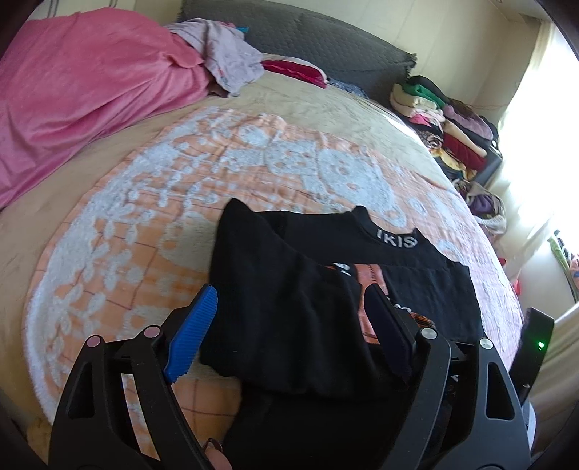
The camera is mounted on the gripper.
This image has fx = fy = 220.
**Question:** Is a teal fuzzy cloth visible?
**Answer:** no

**Question:** Which is closer: the spot at pixel x=379, y=71, the spot at pixel x=159, y=262? Use a full sentence.
**Answer:** In the depth comparison of the spot at pixel x=379, y=71 and the spot at pixel x=159, y=262, the closer one is the spot at pixel x=159, y=262.

**Question:** What is the distance between the camera and the spot at pixel x=333, y=355? Use a full sentence.
**Answer:** From the viewpoint of this photo, the spot at pixel x=333, y=355 is 0.170 metres away.

**Question:** Find a lilac garment. Give the pixel, then the depth in m.
**Answer:** x=231, y=61, 0.639 metres

